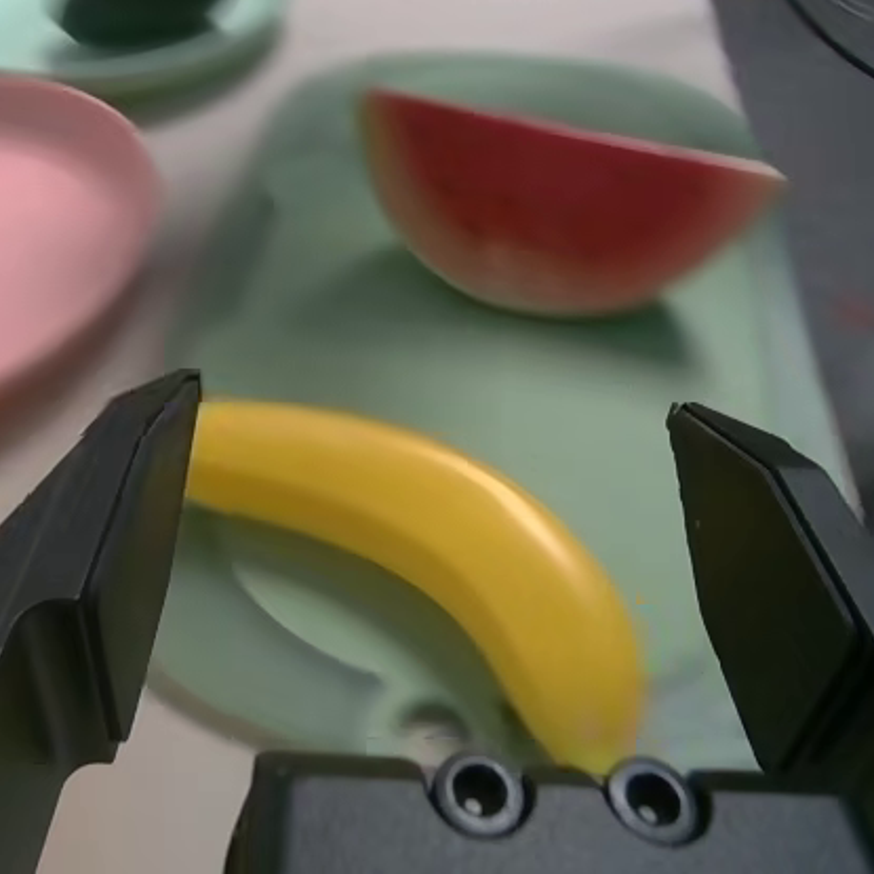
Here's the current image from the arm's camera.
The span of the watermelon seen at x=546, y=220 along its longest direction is 10.4 centimeters.
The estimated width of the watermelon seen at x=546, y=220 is 6.0 centimeters.
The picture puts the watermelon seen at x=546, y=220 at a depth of 25.1 centimeters.
